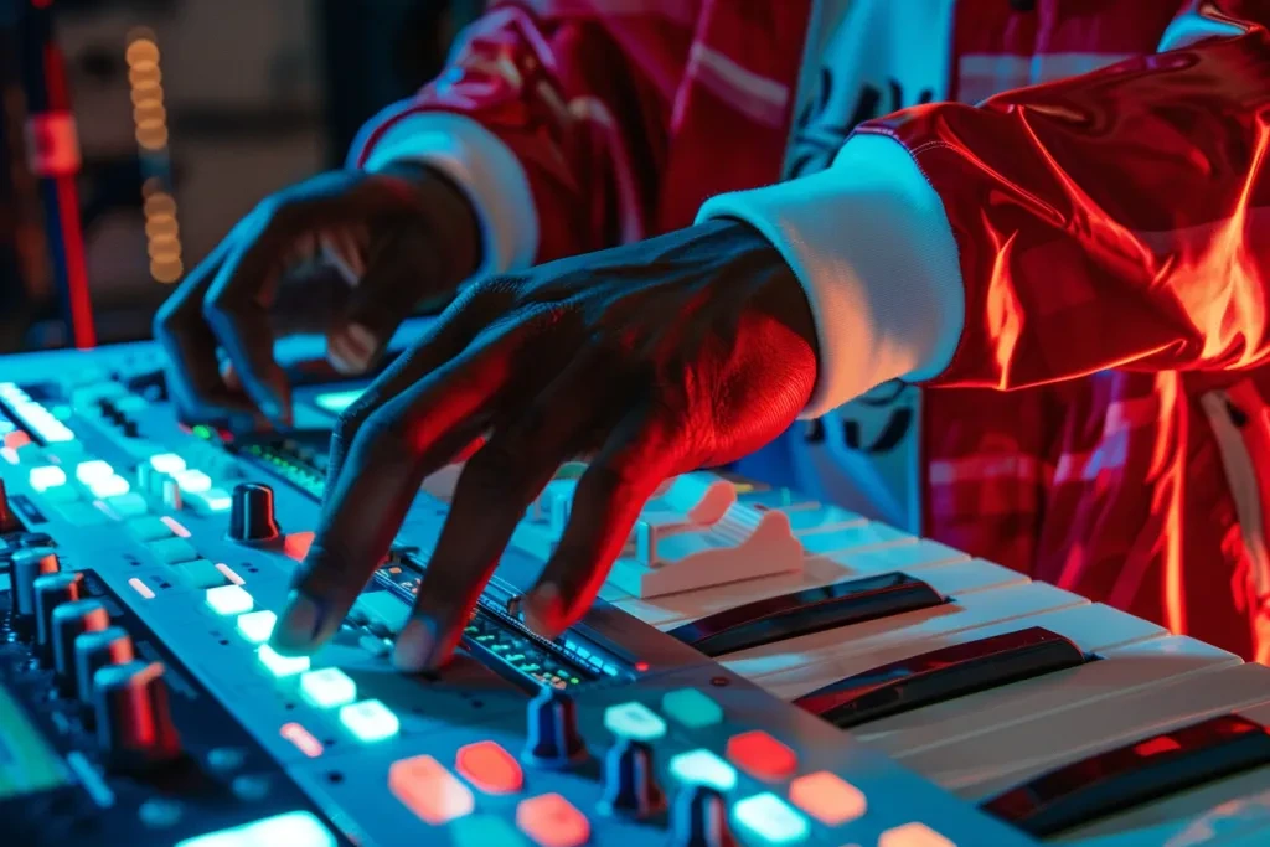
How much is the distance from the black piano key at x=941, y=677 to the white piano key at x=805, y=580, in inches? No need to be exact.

4 in

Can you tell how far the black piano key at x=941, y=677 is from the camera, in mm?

534 mm

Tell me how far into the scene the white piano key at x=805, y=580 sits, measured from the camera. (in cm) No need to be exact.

62 cm

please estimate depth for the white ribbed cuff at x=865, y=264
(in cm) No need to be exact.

59 cm

